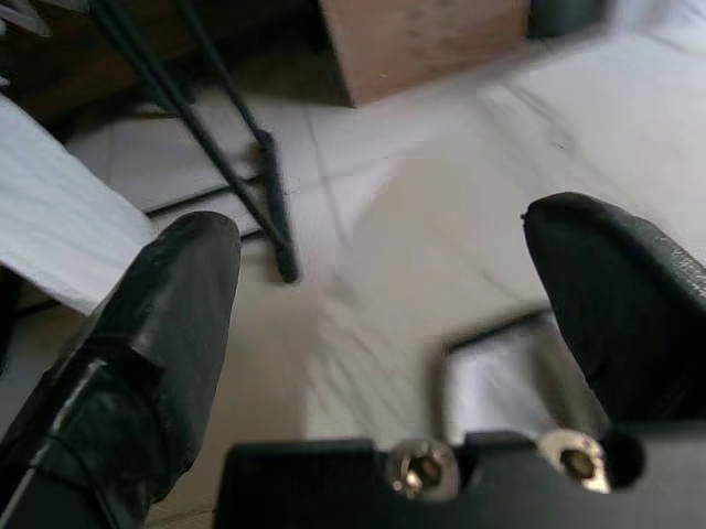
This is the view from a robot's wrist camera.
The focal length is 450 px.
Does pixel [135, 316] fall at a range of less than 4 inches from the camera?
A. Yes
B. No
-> A
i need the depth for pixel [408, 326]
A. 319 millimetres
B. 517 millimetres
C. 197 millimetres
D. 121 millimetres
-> A
